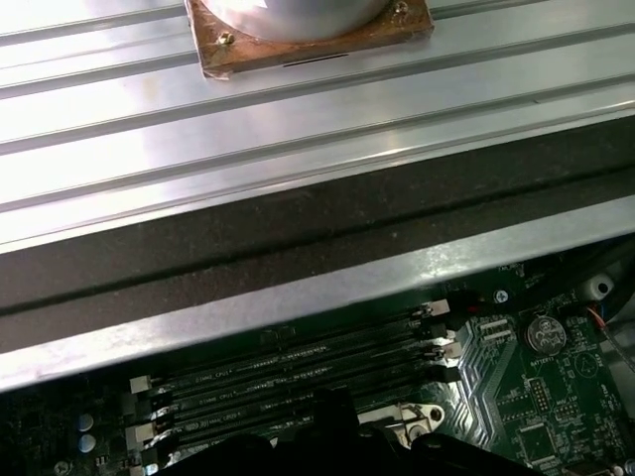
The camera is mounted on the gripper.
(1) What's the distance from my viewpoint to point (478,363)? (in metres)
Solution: It's about 0.199 m away.
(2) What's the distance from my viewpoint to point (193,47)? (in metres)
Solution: It's about 0.262 m away.
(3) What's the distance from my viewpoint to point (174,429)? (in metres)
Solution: It's about 0.182 m away.
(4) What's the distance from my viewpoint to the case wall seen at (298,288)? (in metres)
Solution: It's about 0.056 m away.
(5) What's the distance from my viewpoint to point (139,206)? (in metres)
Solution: It's about 0.236 m away.
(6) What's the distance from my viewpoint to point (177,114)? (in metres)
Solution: It's about 0.251 m away.
